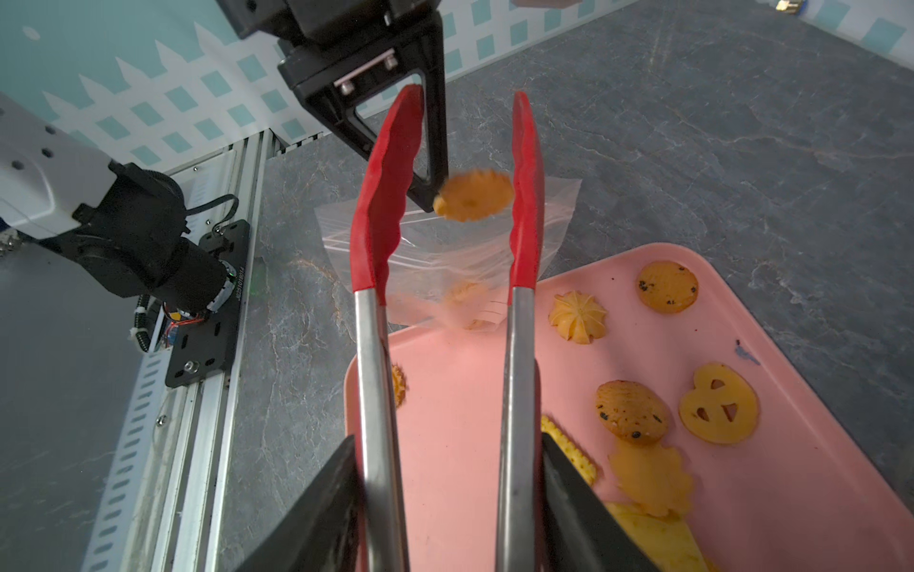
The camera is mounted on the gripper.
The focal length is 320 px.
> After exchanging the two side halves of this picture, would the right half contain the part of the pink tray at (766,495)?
no
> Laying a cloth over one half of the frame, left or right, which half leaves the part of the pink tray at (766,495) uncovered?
left
